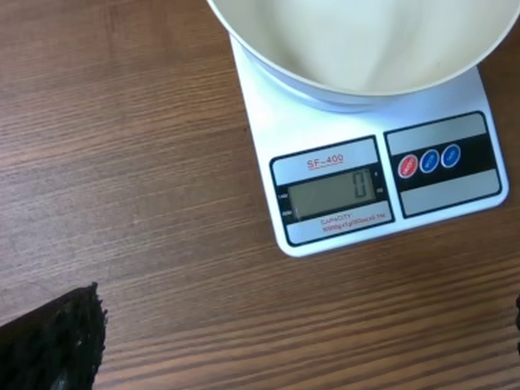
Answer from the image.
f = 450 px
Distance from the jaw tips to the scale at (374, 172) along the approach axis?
17.5 centimeters
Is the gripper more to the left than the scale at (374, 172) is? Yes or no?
yes
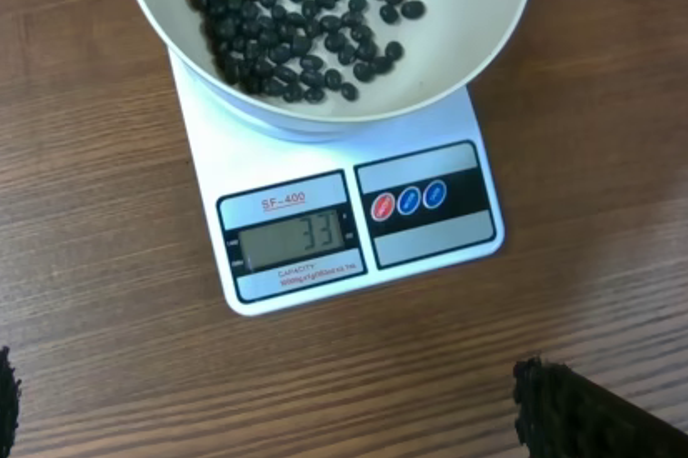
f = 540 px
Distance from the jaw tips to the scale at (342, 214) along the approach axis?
17.5 centimeters
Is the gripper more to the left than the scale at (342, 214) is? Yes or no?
yes
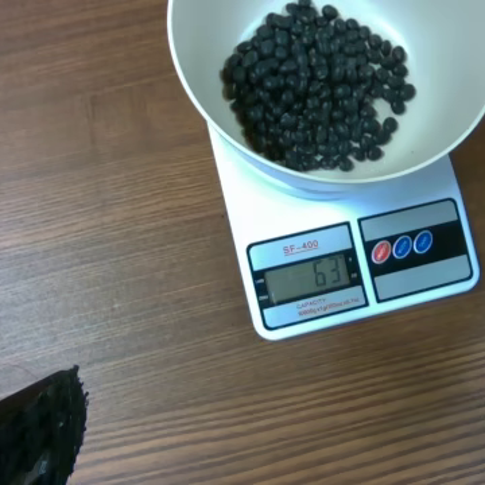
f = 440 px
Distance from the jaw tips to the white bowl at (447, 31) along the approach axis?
21.5 centimeters
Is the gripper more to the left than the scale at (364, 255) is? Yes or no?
yes
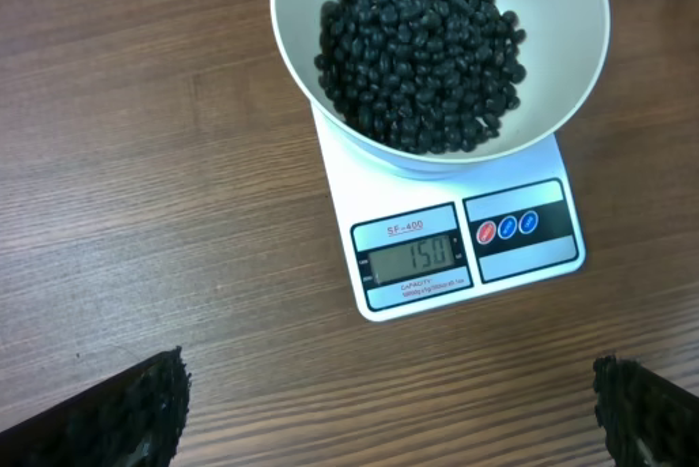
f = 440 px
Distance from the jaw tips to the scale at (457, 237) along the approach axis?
17.7 centimeters
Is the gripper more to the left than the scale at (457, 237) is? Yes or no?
yes
